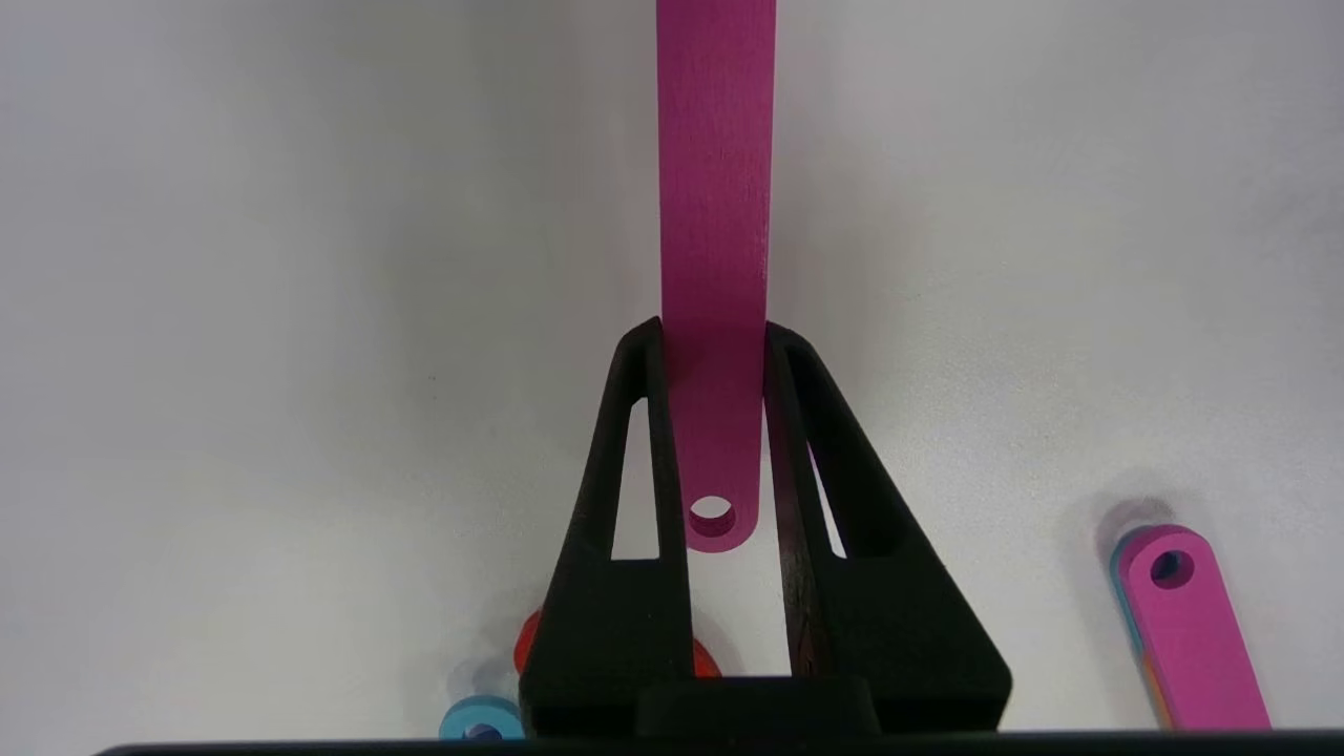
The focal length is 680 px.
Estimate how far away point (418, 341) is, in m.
0.15
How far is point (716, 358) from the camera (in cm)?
11.8
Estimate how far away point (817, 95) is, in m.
0.14
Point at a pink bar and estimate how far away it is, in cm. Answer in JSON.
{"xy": [716, 33], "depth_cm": 10.0}
